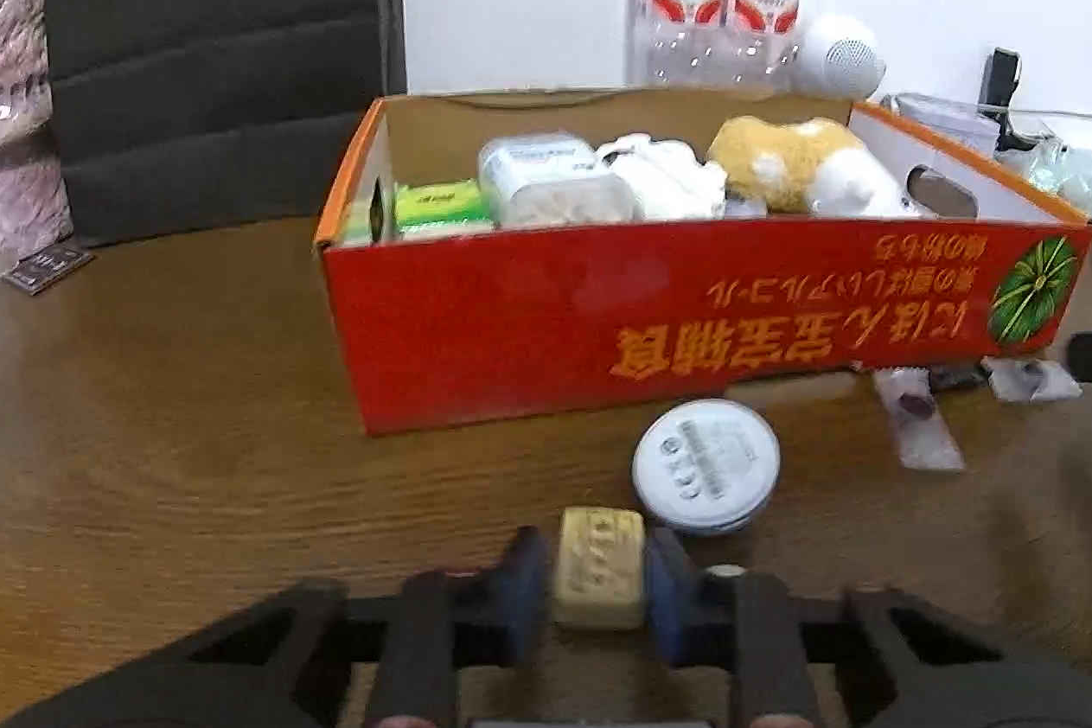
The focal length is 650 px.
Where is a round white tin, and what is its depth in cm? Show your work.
Pixel: (705, 468)
Opposite edges: (632, 459), (779, 474)
Span in the image = sqrt((779 - 632)^2 + (474 - 459)^2) = 148 px
Physical span ≈ 4.1 cm
Depth = focal length * physical span / span in the image = 650 * 4.1 / 148 = 18.0 cm
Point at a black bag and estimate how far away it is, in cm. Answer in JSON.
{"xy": [219, 14], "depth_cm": 29.4}
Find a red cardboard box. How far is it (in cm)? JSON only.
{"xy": [685, 330], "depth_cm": 21.1}
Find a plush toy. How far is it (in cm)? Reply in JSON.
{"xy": [797, 163], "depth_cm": 35.2}
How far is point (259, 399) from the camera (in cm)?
22.4
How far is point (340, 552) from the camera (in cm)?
17.0
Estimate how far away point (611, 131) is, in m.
0.377
